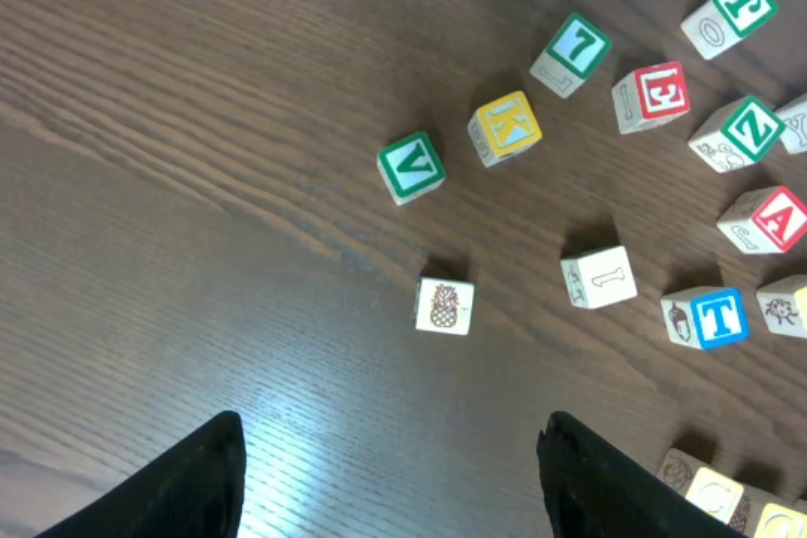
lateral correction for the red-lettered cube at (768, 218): right
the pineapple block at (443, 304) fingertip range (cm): 18.4
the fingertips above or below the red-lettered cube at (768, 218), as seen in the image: below
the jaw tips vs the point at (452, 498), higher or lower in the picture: higher
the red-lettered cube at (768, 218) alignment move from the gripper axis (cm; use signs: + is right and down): [22.2, 2.5]
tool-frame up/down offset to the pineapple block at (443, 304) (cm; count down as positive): 6.7
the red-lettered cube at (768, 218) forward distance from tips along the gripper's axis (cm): 19.5
